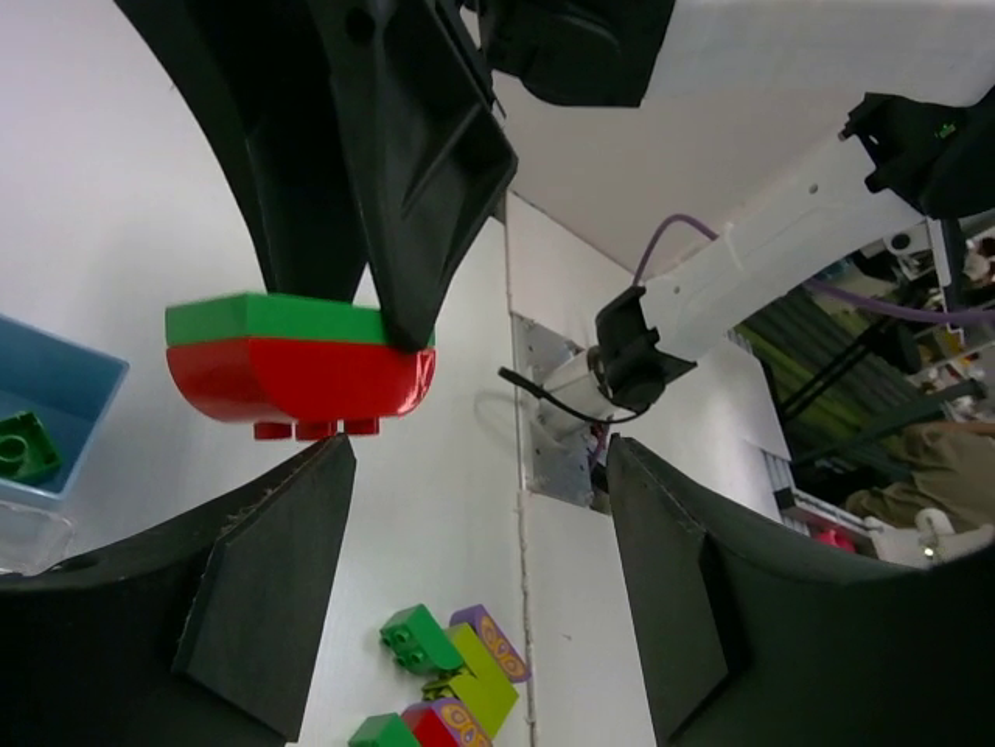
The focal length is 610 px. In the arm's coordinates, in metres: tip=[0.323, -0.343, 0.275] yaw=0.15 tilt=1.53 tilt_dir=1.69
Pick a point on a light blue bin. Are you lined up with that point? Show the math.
Light blue bin: pixel (67, 382)
Spot straight below the gripper: (178, 654)
Gap right in the image ≈ -0.098 m
Gap up in the image ≈ 0.110 m
Image right, in the arm's axes = (cos(yaw), sin(yaw)) = (cos(0.15), sin(0.15)) = (0.989, 0.149)
Image up, in the arm's axes = (-sin(yaw), cos(yaw)) = (-0.149, 0.989)
Move = gap right * image right + gap up * image up = -0.098 * (0.989, 0.149) + 0.110 * (-0.149, 0.989) = (-0.113, 0.094) m
Goal = tip + move = (0.323, -0.343) + (-0.113, 0.094) = (0.210, -0.249) m
Length of the move = sqrt((-0.113)^2 + 0.094^2) = 0.147 m
Lined up (within 0.02 m)? 0.147 >= 0.02, so no
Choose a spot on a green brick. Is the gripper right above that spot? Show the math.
Green brick: pixel (246, 315)
Spot straight below the gripper: (178, 654)
Gap right in the image ≈ -0.059 m, after correcting for the viewing angle (in raw pixels, the point is right of the landing spot)
Gap up in the image ≈ 0.011 m
Image right, in the arm's axes = (cos(yaw), sin(yaw)) = (cos(0.15), sin(0.15)) = (0.989, 0.149)
Image up, in the arm's axes = (-sin(yaw), cos(yaw)) = (-0.149, 0.989)
Move = gap right * image right + gap up * image up = -0.059 * (0.989, 0.149) + 0.011 * (-0.149, 0.989) = (-0.060, 0.002) m
Goal = tip + move = (0.323, -0.343) + (-0.060, 0.002) = (0.263, -0.341) m
Length of the move = sqrt((-0.060)^2 + 0.002^2) = 0.060 m
Lined up (within 0.02 m)? 0.060 >= 0.02, so no
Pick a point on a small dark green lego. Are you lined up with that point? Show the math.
Small dark green lego: pixel (420, 645)
Spot straight below the gripper: (178, 654)
Gap right in the image ≈ 0.136 m
Gap up in the image ≈ 0.020 m
Image right, in the arm's axes = (cos(yaw), sin(yaw)) = (cos(0.15), sin(0.15)) = (0.989, 0.149)
Image up, in the arm's axes = (-sin(yaw), cos(yaw)) = (-0.149, 0.989)
Move = gap right * image right + gap up * image up = 0.136 * (0.989, 0.149) + 0.020 * (-0.149, 0.989) = (0.132, 0.040) m
Goal = tip + move = (0.323, -0.343) + (0.132, 0.040) = (0.455, -0.303) m
Length of the move = sqrt(0.132^2 + 0.040^2) = 0.138 m
Lined up (within 0.02 m)? 0.138 >= 0.02, so no
